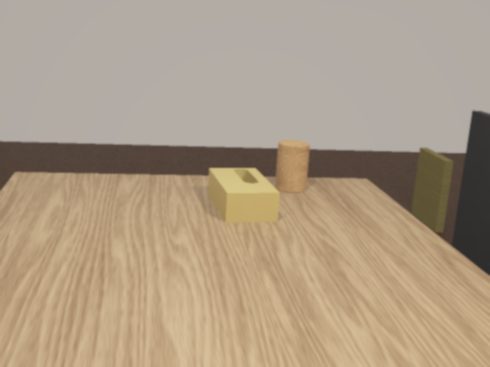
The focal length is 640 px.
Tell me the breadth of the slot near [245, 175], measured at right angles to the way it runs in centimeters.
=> 2.6 cm.
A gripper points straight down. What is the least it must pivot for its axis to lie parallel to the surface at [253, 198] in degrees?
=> 0°.
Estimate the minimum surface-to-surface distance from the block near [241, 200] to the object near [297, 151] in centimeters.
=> 5.7 cm.
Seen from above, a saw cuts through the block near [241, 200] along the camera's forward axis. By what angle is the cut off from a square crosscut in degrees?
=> 77°.
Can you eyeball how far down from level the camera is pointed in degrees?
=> 15°.
